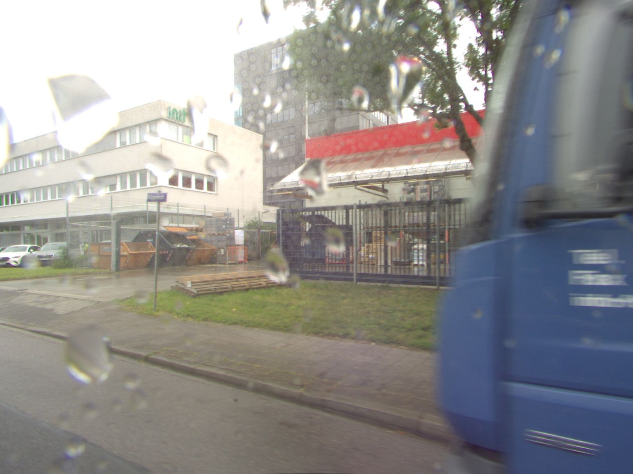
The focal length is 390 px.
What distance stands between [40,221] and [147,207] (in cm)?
1988

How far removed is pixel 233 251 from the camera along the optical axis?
2670cm

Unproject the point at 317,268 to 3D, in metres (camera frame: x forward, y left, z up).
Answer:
(12.91, 0.00, -1.01)

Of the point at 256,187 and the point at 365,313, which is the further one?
the point at 256,187

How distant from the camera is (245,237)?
3044cm

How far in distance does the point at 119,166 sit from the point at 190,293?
91.2 ft

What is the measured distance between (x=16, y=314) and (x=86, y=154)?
32.2m

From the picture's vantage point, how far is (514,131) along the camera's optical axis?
124cm

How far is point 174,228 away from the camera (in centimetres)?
2611

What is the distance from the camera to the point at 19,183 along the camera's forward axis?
4287cm

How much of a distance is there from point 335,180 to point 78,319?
16973mm

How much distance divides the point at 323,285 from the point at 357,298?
2.23 meters

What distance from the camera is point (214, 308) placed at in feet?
28.6

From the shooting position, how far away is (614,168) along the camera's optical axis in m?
1.25

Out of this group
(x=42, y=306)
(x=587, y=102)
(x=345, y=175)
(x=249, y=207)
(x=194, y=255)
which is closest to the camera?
(x=587, y=102)

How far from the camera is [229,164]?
36.8 meters

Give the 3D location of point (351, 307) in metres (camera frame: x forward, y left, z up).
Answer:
(8.72, -0.77, -1.54)

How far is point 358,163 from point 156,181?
20.3 meters

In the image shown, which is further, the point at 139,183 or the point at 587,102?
the point at 139,183

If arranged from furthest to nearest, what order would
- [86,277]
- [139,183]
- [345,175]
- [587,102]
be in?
[139,183], [345,175], [86,277], [587,102]

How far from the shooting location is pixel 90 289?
41.3 ft

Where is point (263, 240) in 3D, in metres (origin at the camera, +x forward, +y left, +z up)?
(35.73, 4.94, -0.31)
